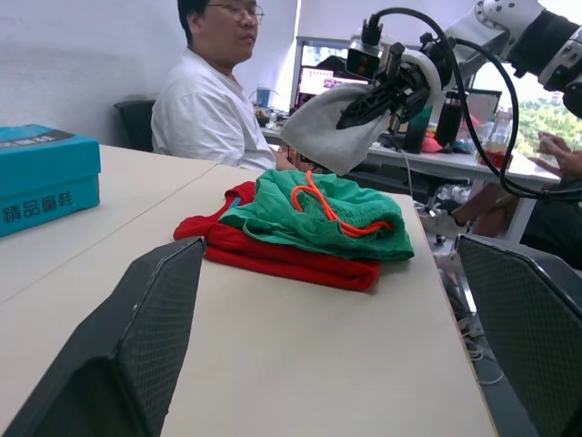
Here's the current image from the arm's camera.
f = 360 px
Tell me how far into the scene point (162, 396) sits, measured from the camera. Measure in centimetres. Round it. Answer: 7 cm.
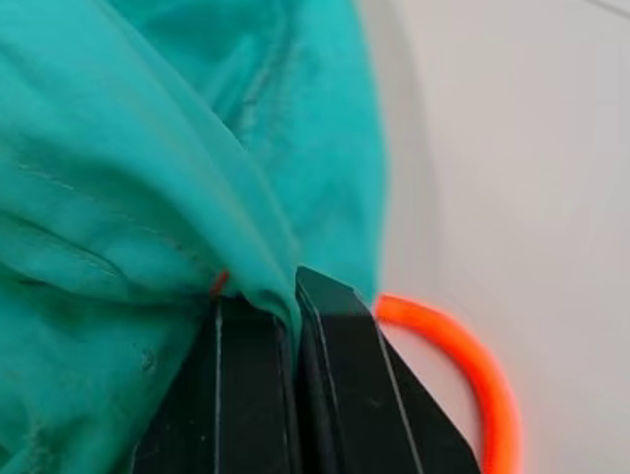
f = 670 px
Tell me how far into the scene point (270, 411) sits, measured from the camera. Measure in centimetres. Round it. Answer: 6 cm.
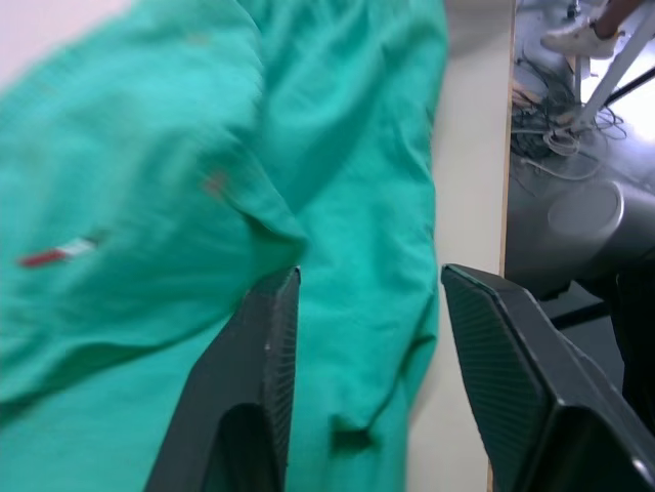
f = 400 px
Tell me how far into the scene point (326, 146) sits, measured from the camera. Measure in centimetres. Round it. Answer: 19 cm.
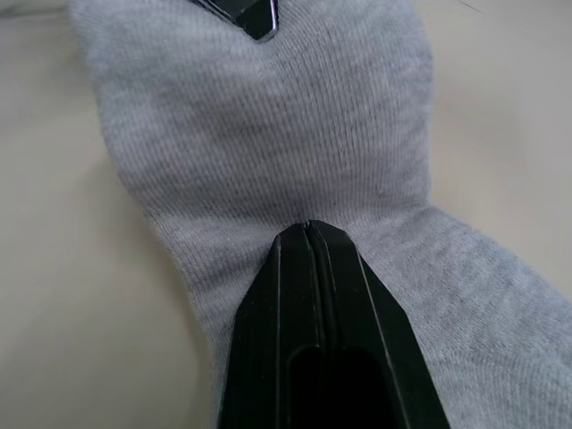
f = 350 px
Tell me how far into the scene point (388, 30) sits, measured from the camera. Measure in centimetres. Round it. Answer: 8 cm.
